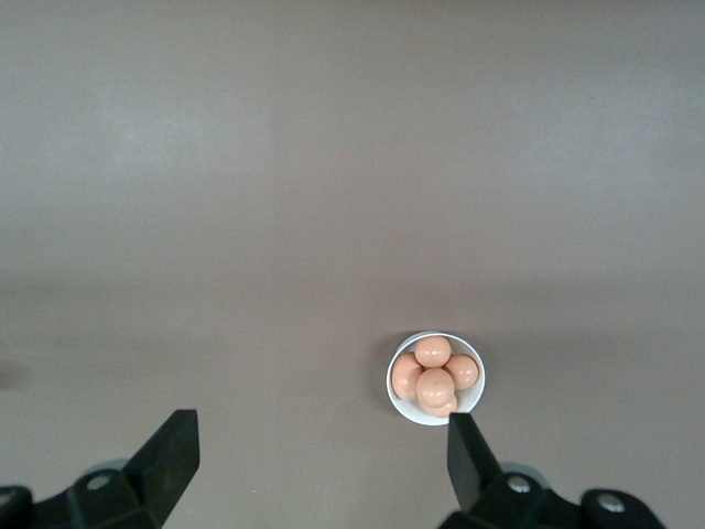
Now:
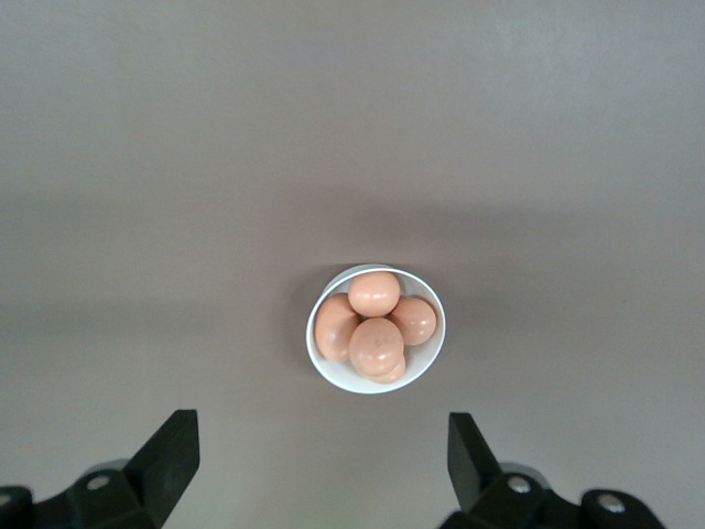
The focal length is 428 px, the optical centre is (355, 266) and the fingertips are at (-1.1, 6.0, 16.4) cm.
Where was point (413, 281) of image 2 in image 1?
[460, 343]
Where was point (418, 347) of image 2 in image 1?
[465, 391]
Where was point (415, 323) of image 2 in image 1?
[462, 372]
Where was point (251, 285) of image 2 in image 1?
[348, 347]
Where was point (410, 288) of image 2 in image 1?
[458, 348]
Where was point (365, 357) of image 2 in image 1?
[427, 394]
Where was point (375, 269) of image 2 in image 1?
[433, 334]
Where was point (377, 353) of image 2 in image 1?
[435, 391]
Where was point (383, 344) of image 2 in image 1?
[440, 384]
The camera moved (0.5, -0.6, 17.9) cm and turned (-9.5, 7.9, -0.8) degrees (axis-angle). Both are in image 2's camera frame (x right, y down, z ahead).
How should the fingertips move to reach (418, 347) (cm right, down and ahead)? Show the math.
Same point in image 1: (465, 391)
Lens distortion: small
With the camera's turn undone = (465, 391) rotated by (9.5, -7.9, 0.8) degrees = (400, 316)
Parallax in y = 316 - 347 = -31 px
Pixels from centre = 316 - 266 = 50 px
Depth = (focal length * move down - pixels from centre * move ahead) / parallax = (428 * (-0.6) - 50 * 17.9) / (-31) = (-256.8 - 895) / (-31) = -1151.8 / (-31) = 37.2 cm
Right of the camera = (x - centre x) * depth / focal length = (418 - 355) * 37.2 / 428 = 5.5 cm
Down from the camera = (y - centre y) * depth / focal length = (347 - 266) * 37.2 / 428 = 7.0 cm
Offset = (right, down, depth) - fingertips = (5.5, 7.0, 37.2) - (-1.1, 6.0, 16.4) = (6.6, 1.0, 20.8) cm
Is that point where the fingertips would close? no
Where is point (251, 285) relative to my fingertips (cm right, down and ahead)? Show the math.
Same point in image 1: (348, 347)
Lens distortion: small
With the camera's turn undone = (348, 347) rotated by (9.5, -7.9, 0.8) degrees = (288, 275)
Parallax in x = 288 - 251 = 37 px
Pixels from centre = 288 - 355 = -67 px
Depth = (focal length * move right - pixels from centre * move ahead) / parallax = (428 * 0.5 - (-67) * 17.9) / 37 = (214 - (-1199.3)) / 37 = 1413.3 / 37 = 38.2 cm
Right of the camera = (x - centre x) * depth / focal length = (251 - 355) * 38.2 / 428 = -9.3 cm
Down from the camera = (y - centre y) * depth / focal length = (285 - 266) * 38.2 / 428 = 1.7 cm
Offset = (right, down, depth) - fingertips = (-9.3, 1.7, 38.2) - (-1.1, 6.0, 16.4) = (-8.2, -4.3, 21.8) cm
Is that point where the fingertips would close? no
